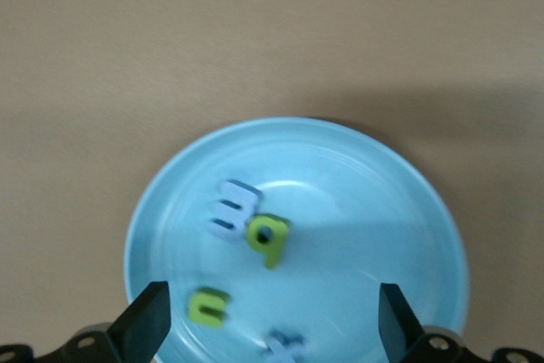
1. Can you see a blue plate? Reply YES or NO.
YES
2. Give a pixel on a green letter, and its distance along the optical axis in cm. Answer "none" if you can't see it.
<269, 241>, 22.0 centimeters
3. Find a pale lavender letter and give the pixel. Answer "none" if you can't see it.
<233, 210>
